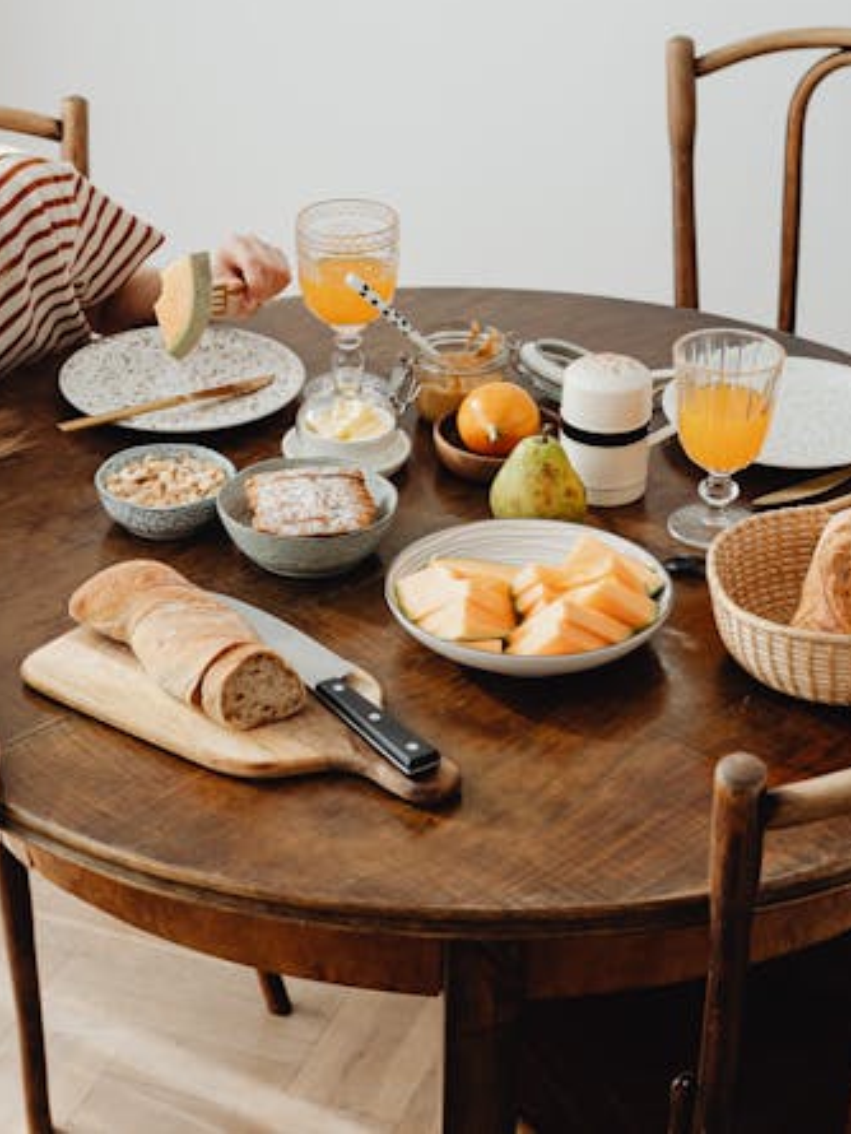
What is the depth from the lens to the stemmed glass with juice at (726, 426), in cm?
150.4
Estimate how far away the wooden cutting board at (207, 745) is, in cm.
128.0
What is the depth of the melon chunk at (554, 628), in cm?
132.6
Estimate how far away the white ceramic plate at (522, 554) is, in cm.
150.2
